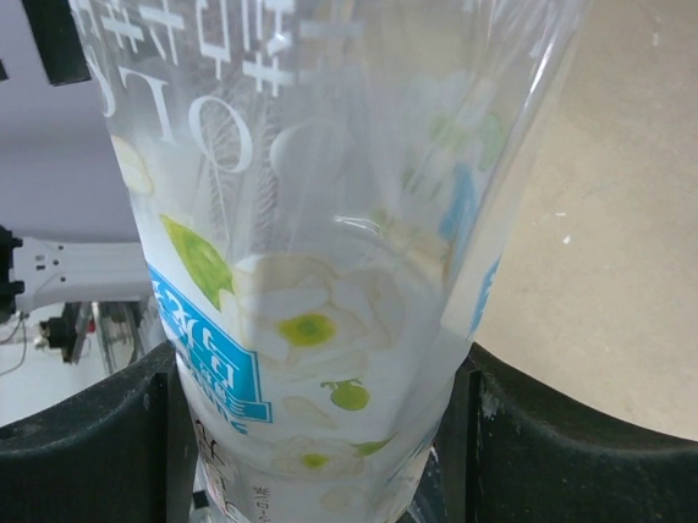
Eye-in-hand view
Question: Would you say the point at column 111, row 287 or the bottle @ column 322, row 273 is farther from the camera? Answer in a sentence.
Answer: Checking the point at column 111, row 287 against the bottle @ column 322, row 273, the farther from the camera turns out to be the point at column 111, row 287.

Question: What's the z-distance of the point at column 430, row 88 from the camera? Answer in a sentence.
Answer: The point at column 430, row 88 has a depth from the camera of 6.6 cm.

Question: Is the point at column 247, row 231 nearer the camera than the point at column 578, row 314 is?
Answer: Yep

